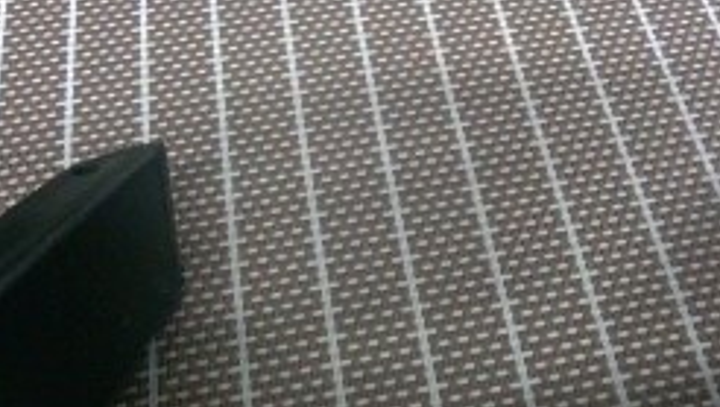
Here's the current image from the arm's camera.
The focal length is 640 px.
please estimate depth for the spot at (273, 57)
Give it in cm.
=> 11.6 centimeters
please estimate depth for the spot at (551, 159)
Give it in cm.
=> 10.3 centimeters
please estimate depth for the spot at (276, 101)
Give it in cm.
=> 11.2 centimeters
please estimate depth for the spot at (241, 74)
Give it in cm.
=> 11.5 centimeters
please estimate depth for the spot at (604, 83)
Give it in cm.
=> 10.7 centimeters
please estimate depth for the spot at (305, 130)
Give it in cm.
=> 11.0 centimeters
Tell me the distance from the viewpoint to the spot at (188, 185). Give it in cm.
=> 10.8 centimeters
